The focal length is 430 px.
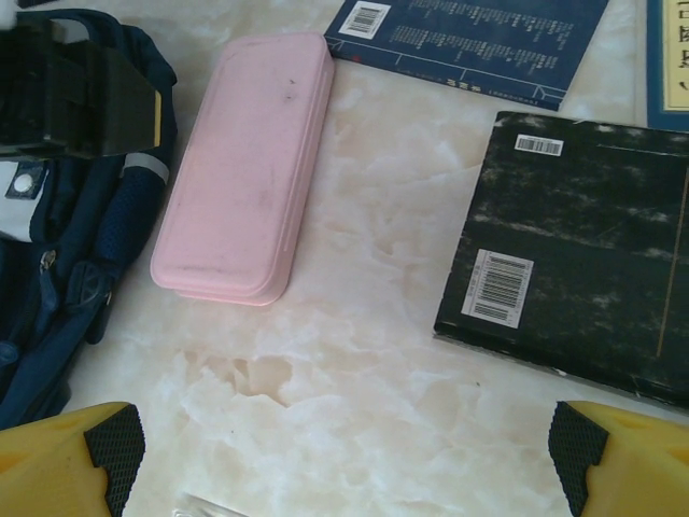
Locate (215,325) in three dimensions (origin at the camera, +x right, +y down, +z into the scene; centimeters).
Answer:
(-8.5, 4.1, 27.8)

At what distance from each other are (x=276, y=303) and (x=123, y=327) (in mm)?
115

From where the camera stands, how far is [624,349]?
0.672ft

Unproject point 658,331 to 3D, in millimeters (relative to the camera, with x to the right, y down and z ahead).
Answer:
(153, 33, 204)

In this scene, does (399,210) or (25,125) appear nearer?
(25,125)

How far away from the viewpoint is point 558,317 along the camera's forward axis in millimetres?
217

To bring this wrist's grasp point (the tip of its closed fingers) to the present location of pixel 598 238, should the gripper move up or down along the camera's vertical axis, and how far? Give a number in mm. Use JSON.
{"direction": "up", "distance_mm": 48}

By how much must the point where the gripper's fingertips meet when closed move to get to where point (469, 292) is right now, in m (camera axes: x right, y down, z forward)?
(0.068, -0.019, 0.139)

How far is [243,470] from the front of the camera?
0.796ft

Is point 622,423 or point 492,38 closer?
point 622,423

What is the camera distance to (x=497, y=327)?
22.3 cm

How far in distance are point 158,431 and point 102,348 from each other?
3.00 inches

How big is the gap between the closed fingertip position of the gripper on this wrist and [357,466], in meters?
0.155

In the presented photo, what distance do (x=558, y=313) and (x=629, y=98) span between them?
0.151 meters

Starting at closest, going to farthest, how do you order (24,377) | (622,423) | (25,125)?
(622,423) → (25,125) → (24,377)

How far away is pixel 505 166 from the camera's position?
0.819ft

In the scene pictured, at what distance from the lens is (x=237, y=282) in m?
0.254

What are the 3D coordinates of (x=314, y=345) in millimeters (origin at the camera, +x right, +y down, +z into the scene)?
(-18, 50, 258)

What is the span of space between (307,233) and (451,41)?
6.71 inches

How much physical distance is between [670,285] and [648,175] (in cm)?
6.2

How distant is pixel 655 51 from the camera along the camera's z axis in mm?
256

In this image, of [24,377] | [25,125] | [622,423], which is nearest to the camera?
[622,423]

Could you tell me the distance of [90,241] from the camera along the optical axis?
0.284 meters

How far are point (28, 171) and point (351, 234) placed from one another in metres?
0.243

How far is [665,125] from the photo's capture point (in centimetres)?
23.7

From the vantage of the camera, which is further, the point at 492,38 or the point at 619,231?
the point at 492,38

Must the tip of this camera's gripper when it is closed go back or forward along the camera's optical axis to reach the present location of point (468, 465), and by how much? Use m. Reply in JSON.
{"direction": "forward", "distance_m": 0.123}
